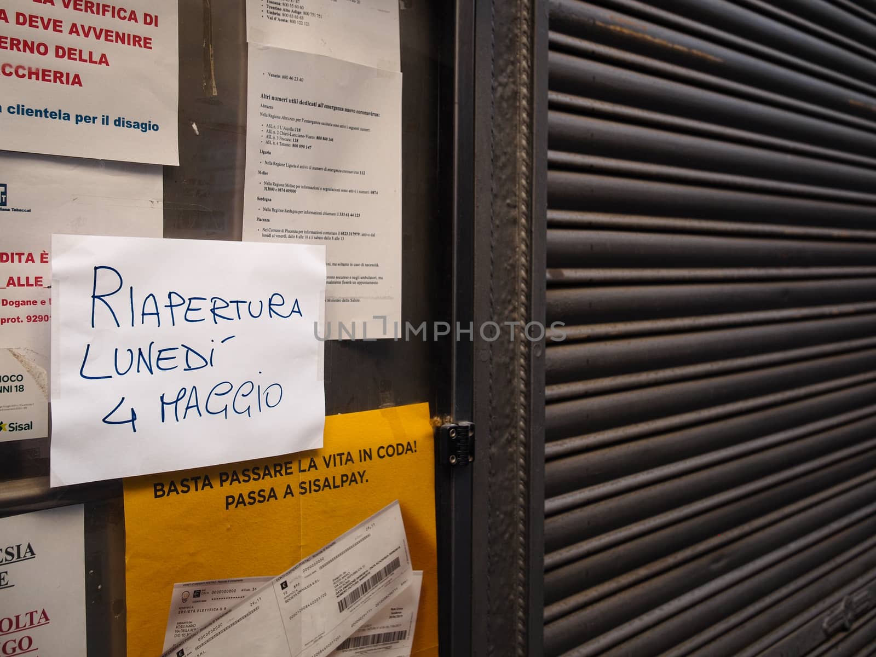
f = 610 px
- How far does the handwritten white sign at (182, 353) sit from the spot at (90, 26)? Report lengths in millimetres. Digits only.
= 287
- Report the depth value at the handwritten white sign. Report lengths in millimetres. Digits only.
= 554
- the depth at the spot at (161, 22)? Report lengths in millimetres. Digits only.
= 542
- Which is nearest the camera out of the spot at (90, 26) and the spot at (508, 352)?
= spot at (90, 26)
- What depth does the camera see the spot at (374, 447) at? Report lengths in millimetres. Digits only.
= 651
- Distance from the spot at (161, 22) to the spot at (508, 352)? Report lengths in millimetres. Digits only.
= 470
